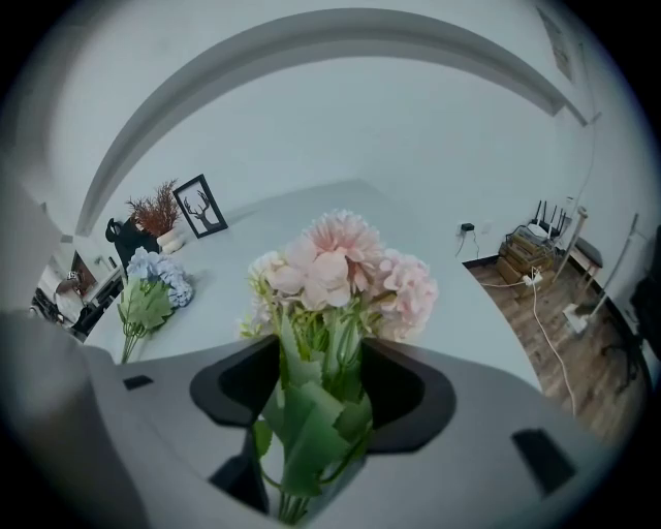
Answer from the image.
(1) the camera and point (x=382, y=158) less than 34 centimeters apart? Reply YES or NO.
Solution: NO.
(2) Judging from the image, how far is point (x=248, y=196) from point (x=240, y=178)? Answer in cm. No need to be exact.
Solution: ~10 centimeters.
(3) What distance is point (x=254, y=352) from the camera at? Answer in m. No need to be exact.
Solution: ~0.06 meters.
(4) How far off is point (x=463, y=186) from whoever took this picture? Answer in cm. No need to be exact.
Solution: ~65 centimeters.
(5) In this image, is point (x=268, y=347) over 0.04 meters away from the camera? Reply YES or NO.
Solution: YES.
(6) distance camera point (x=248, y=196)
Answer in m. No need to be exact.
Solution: ~0.70 meters.
